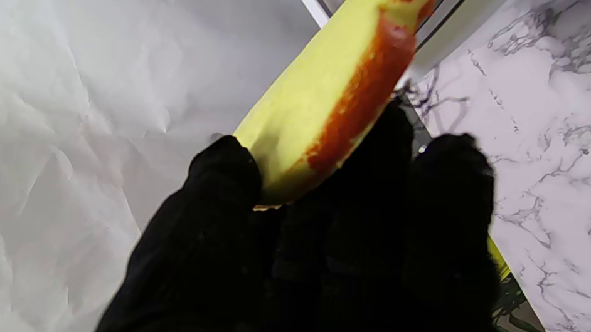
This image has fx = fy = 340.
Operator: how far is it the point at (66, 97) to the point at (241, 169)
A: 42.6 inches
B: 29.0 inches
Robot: B
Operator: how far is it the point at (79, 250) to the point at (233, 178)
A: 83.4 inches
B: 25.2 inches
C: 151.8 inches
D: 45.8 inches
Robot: B
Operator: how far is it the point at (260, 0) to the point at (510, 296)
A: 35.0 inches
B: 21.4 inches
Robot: A
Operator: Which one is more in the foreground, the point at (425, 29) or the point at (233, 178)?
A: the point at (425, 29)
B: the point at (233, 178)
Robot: B
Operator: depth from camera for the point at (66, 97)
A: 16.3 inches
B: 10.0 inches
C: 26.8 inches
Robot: C
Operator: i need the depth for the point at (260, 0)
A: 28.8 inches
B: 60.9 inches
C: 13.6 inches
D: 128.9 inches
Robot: A
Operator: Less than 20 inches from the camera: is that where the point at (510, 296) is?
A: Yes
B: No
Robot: B
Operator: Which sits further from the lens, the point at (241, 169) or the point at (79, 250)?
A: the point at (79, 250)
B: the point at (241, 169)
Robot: A
